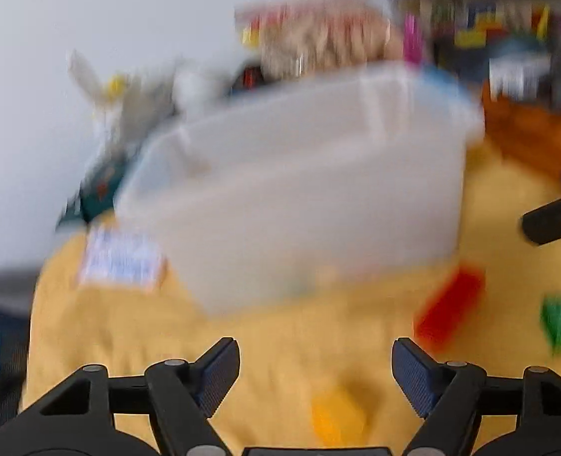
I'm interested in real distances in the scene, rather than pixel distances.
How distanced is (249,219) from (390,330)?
13.2cm

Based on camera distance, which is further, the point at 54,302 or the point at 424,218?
the point at 54,302

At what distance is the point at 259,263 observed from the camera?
0.28 meters

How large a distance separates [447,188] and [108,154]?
1.613 ft

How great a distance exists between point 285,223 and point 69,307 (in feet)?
0.89

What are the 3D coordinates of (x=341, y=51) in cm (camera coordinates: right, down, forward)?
(8.1, -25.2, 48.3)

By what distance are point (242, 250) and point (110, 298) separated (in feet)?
0.63

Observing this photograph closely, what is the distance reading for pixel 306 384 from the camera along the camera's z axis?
24.3cm

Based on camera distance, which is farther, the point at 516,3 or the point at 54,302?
the point at 516,3

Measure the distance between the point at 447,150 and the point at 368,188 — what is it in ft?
0.20

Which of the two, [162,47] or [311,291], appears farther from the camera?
[162,47]

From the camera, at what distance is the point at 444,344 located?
23.8 centimetres

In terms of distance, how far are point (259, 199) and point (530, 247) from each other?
241 millimetres

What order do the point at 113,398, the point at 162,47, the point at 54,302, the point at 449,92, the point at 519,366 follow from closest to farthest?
the point at 113,398 < the point at 519,366 < the point at 449,92 < the point at 54,302 < the point at 162,47

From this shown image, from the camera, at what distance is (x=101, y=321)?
1.135 feet

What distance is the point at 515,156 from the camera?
0.40 meters

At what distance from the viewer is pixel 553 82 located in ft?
0.95

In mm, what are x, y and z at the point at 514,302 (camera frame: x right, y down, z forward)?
(182, 56, 245)

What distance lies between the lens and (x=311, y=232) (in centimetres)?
27.1

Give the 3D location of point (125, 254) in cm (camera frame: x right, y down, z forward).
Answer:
(-18.2, 2.8, 41.1)

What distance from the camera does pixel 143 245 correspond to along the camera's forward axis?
418 millimetres

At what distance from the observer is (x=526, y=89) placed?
0.33 metres

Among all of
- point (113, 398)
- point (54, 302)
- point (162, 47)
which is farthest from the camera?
point (162, 47)
